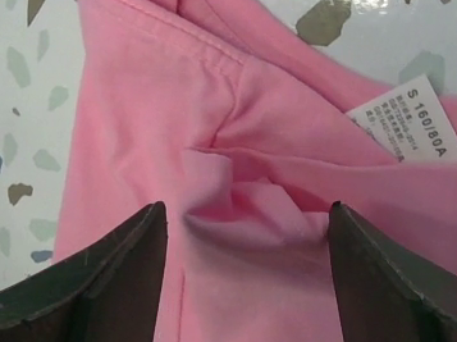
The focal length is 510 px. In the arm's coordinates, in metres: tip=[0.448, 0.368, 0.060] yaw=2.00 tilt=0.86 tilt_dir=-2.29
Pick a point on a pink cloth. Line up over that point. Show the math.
Pink cloth: pixel (210, 115)
Spot straight below the gripper: (274, 202)
Error right in the picture ≈ -0.026 m
Error up in the picture ≈ 0.028 m
Picture right, in the arm's axes = (cos(yaw), sin(yaw)) = (cos(2.00), sin(2.00)) = (-0.416, 0.909)
Picture up, in the arm's axes = (-sin(yaw), cos(yaw)) = (-0.909, -0.416)
Move = error right × picture right + error up × picture up = -0.026 × (-0.416, 0.909) + 0.028 × (-0.909, -0.416) = (-0.015, -0.035) m
New position = tip + move = (0.448, 0.368) + (-0.015, -0.035) = (0.433, 0.333) m
Distance to move = √((-0.015)² + (-0.035)²) = 0.038 m
Lined up to begin with (within 0.02 m)? 0.038 ≥ 0.02, so no
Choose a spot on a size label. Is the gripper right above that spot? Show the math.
Size label: pixel (407, 121)
Spot straight below the gripper: (274, 202)
Error right in the picture ≈ 0.040 m
Error up in the picture ≈ 0.027 m
Picture right, in the arm's axes = (cos(yaw), sin(yaw)) = (cos(2.00), sin(2.00)) = (-0.416, 0.909)
Picture up, in the arm's axes = (-sin(yaw), cos(yaw)) = (-0.909, -0.416)
Move = error right × picture right + error up × picture up = 0.040 × (-0.416, 0.909) + 0.027 × (-0.909, -0.416) = (-0.041, 0.025) m
New position = tip + move = (0.448, 0.368) + (-0.041, 0.025) = (0.407, 0.393) m
Distance to move = √((-0.041)² + 0.025²) = 0.048 m
Lined up (within 0.02 m)? 0.048 ≥ 0.02, so no
